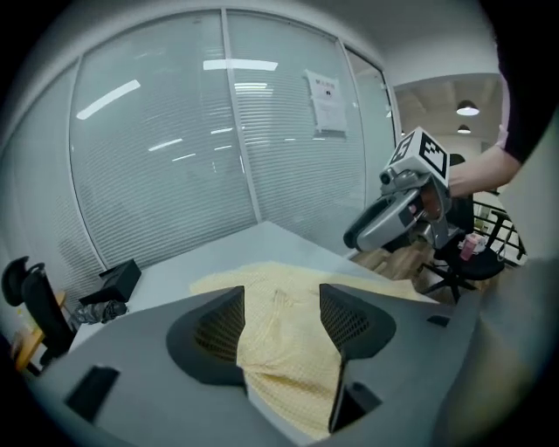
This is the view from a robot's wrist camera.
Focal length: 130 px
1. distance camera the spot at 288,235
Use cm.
54.5
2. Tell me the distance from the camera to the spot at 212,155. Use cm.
58.1
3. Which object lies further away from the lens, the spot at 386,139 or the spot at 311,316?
spot at 386,139
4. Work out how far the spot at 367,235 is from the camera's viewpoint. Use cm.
13.4
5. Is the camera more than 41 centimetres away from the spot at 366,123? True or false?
true
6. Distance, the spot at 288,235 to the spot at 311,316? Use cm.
36.2
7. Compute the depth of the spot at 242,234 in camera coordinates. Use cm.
64.2
